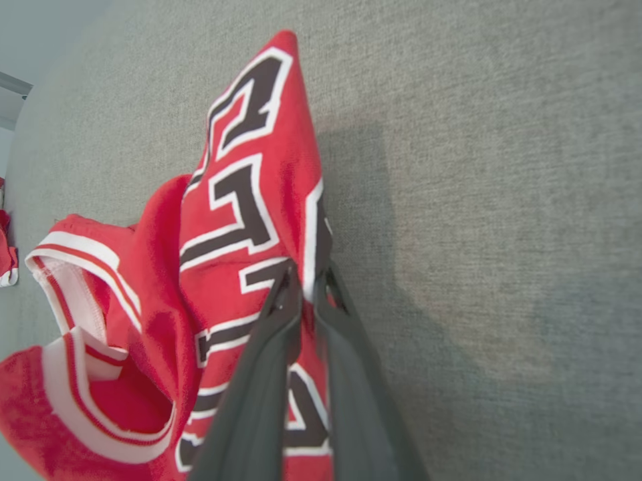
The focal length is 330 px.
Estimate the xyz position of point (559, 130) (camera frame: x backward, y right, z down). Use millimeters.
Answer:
(-106, 74, -34)

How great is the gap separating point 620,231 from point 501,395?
0.060m

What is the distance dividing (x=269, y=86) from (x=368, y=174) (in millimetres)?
60

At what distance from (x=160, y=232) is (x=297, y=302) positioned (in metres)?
0.077

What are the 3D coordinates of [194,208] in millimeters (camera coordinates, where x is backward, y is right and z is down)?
(-105, -42, -11)

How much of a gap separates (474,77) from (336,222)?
73 millimetres

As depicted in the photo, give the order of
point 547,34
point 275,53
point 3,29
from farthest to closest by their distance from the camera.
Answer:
1. point 3,29
2. point 547,34
3. point 275,53

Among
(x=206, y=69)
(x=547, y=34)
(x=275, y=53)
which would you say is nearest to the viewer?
(x=275, y=53)

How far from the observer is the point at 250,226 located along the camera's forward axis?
0.094 metres

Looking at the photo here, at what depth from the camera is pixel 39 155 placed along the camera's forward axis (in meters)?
0.349

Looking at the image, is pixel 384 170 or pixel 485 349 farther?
pixel 384 170

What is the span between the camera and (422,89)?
12.8 cm

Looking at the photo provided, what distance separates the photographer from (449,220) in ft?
0.391

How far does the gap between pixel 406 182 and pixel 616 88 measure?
66mm

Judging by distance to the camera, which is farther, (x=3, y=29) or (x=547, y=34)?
(x=3, y=29)

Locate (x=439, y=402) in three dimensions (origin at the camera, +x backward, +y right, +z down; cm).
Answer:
(-11.7, 4.1, 5.7)

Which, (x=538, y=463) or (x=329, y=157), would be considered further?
(x=329, y=157)

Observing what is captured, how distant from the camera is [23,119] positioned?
0.427 meters

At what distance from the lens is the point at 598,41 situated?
0.103 metres

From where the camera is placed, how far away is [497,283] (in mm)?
111

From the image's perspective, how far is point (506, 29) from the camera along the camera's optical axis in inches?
4.58

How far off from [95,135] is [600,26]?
0.329 meters

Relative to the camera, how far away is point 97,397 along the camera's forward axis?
12.5 cm
